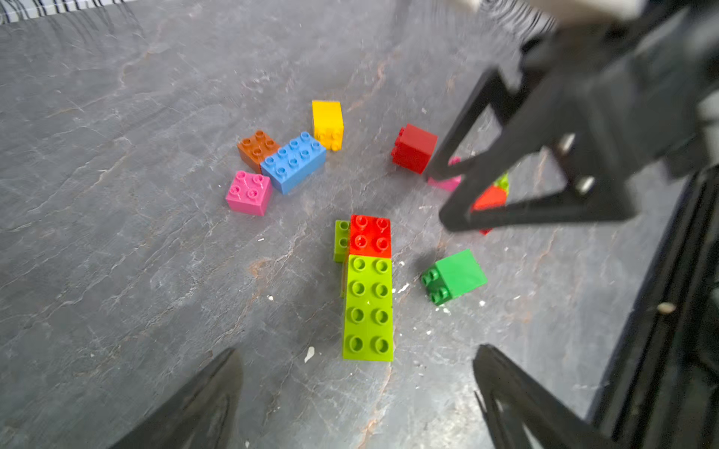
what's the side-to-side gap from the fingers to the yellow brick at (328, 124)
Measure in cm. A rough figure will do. 3 cm left
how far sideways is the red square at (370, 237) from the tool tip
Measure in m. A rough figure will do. 0.01 m right
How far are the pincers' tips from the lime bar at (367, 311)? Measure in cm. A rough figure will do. 7 cm
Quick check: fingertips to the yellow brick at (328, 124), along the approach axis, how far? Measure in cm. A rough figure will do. 23 cm
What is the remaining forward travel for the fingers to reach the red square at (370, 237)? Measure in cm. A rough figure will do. 11 cm
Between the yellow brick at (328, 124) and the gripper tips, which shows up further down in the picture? the gripper tips
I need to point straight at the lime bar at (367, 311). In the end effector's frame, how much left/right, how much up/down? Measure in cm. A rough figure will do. 1 cm right, 3 cm down
